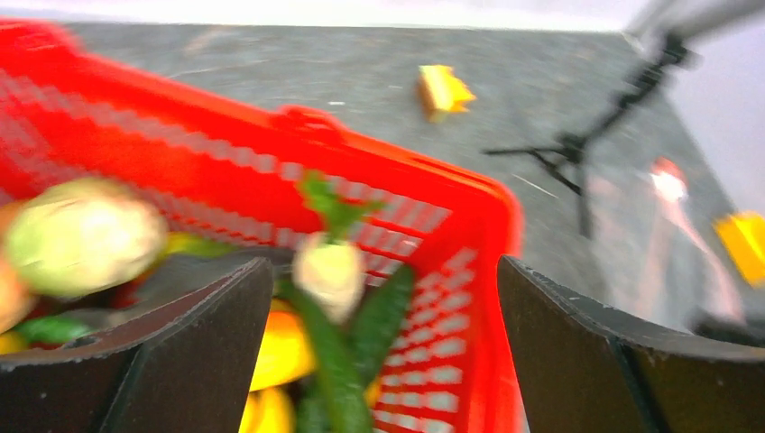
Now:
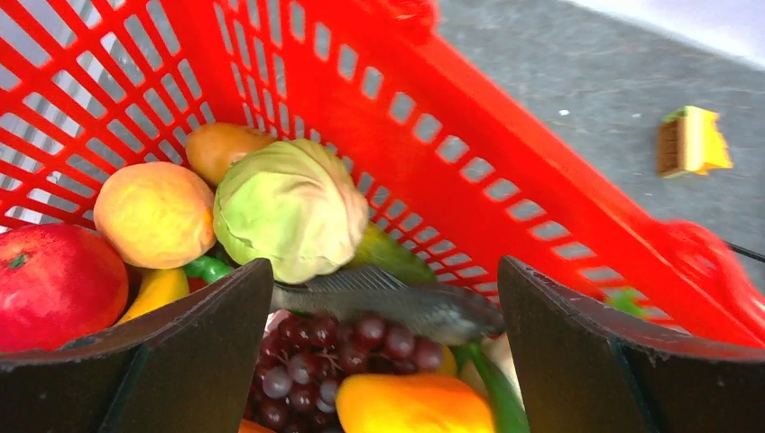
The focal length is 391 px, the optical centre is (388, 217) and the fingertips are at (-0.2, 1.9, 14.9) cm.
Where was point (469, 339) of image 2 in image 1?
[277, 279]
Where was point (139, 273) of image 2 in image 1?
out of view
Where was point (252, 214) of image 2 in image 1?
[30, 241]
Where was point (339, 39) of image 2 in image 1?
[37, 82]
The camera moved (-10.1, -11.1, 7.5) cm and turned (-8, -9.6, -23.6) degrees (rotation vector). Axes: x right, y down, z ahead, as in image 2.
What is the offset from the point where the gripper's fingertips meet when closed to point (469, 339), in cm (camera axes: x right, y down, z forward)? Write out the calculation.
Match in image 1: (277, 279)
Lens distortion: small
Without the rotation = (277, 279) rotated by (8, 9.6, 23.6) degrees = (340, 190)
Parallax in y = 190 - 339 = -149 px
Pixels from centre = 190 - 217 = -27 px
Depth = (focal length * move down - pixels from centre * move ahead) / parallax = (391 * (-11.1) - (-27) * 7.5) / (-149) = (-4340.1 - (-202.5)) / (-149) = -4137.6 / (-149) = 27.8 cm
Right of the camera = (x - centre x) * depth / focal length = (469 - 388) * 27.8 / 391 = 5.8 cm
Down from the camera = (y - centre y) * depth / focal length = (339 - 217) * 27.8 / 391 = 8.7 cm
From the fingertips = (right, down, depth) - fingertips = (5.8, 8.7, 27.8) - (-0.2, 1.9, 14.9) = (6.0, 6.8, 12.9) cm
Between the fingers? no
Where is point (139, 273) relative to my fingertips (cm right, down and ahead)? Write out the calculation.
Match in image 1: out of view, so can't triangulate
Depth ~ 28.1 cm
Right of the camera ~ -18.1 cm
Down from the camera ~ 4.1 cm
From the fingertips = (right, down, depth) - fingertips = (-18.1, 4.1, 28.1) - (-0.2, 1.9, 14.9) = (-17.9, 2.2, 13.2) cm
Between the fingers? no
